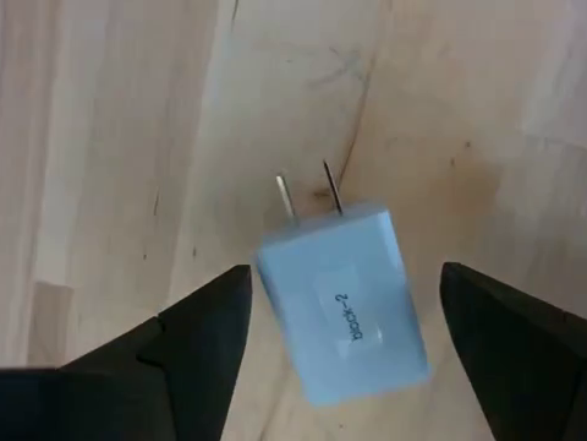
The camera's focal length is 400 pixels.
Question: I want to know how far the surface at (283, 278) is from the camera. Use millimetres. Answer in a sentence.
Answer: Its depth is about 101mm.

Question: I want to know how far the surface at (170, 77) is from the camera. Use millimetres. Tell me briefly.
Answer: Depth: 117mm.

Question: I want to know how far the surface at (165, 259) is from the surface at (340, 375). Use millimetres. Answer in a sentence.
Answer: I get 65mm.

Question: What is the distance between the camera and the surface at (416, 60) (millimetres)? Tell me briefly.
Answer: 109mm.

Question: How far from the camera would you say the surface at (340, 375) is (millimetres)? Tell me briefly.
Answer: About 104mm.

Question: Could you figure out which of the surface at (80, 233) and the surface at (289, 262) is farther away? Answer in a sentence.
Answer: The surface at (80, 233) is farther.

